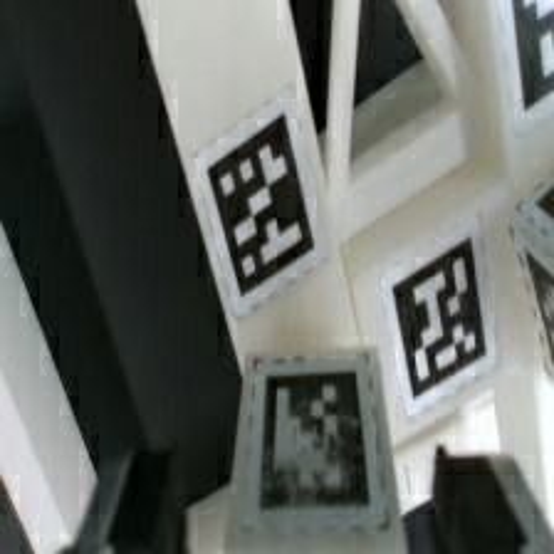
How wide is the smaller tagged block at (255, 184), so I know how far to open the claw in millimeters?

about 26 mm

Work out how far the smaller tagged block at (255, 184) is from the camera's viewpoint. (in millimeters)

about 93 mm

